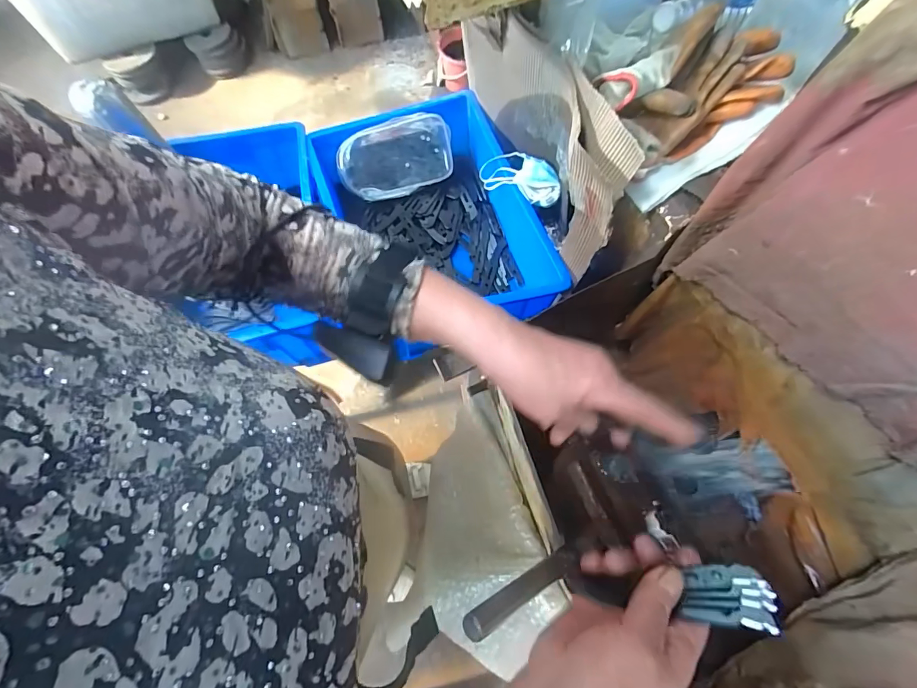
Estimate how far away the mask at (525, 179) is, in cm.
65.1
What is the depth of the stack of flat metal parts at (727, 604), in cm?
27.8
